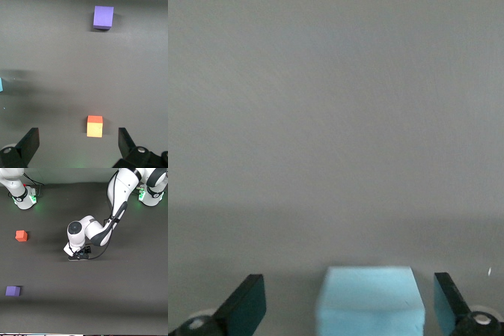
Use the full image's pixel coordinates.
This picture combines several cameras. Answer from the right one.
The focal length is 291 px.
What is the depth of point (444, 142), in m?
0.21
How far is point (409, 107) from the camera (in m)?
0.21
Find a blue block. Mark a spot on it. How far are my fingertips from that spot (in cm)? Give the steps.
Where the fingertips would meet: pixel (350, 292), depth ~ 16.4 cm
Blue block: pixel (371, 311), depth ~ 16.7 cm
Forward = object depth - fingertip depth = 16.7 - 16.4 = 0.3 cm
Right of the fingertips ~ 1.2 cm
Down from the fingertips ~ 1.2 cm
Straight-line distance = sqrt(forward**2 + right**2 + down**2) = sqrt(0.3**2 + 1.2**2 + 1.2**2) = 1.7 cm
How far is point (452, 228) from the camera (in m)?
0.22
